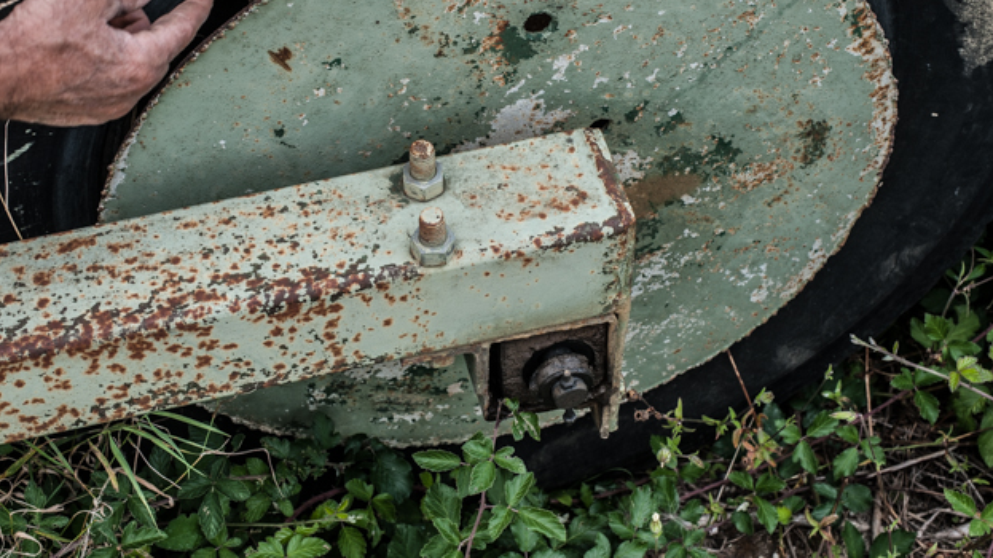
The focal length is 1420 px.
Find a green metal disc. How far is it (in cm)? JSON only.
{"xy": [549, 55], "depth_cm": 96.9}
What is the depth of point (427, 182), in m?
0.90
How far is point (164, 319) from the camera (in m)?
0.85
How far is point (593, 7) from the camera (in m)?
0.95
